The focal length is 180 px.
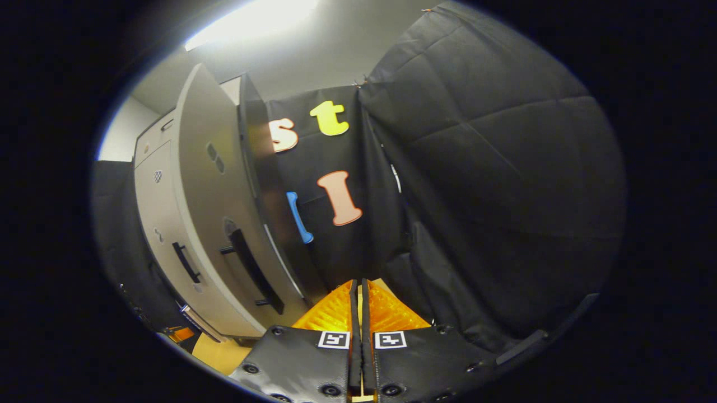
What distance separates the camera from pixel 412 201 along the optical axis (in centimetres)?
90.2

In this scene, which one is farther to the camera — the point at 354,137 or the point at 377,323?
the point at 354,137

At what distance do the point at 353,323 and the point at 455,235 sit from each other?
28.42 inches

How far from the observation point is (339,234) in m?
0.912

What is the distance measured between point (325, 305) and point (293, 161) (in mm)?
881

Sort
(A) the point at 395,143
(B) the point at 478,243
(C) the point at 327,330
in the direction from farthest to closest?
1. (A) the point at 395,143
2. (B) the point at 478,243
3. (C) the point at 327,330

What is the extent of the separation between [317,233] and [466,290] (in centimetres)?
81.9

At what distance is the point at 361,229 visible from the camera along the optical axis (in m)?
0.950

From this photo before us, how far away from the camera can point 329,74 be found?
91.8cm

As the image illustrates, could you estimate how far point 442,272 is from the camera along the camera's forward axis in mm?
818

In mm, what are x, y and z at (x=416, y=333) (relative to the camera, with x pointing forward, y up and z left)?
(58, -65, -25)

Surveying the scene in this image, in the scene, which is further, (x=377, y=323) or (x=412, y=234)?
(x=412, y=234)

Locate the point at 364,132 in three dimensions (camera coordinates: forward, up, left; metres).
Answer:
(0.971, 0.484, -0.030)

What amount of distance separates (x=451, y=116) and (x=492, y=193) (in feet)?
0.966

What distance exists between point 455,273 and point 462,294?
0.447 feet

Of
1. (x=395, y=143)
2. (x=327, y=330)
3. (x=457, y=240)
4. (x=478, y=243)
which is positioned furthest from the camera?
(x=395, y=143)

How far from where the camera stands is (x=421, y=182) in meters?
0.777

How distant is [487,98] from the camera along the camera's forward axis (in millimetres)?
298

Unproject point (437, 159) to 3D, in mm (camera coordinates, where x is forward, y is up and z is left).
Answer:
(596, 192, -286)

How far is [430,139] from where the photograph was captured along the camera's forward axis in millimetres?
583

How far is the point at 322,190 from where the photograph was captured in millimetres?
888

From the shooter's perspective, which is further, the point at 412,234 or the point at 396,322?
the point at 412,234

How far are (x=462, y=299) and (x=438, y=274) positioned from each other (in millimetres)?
215
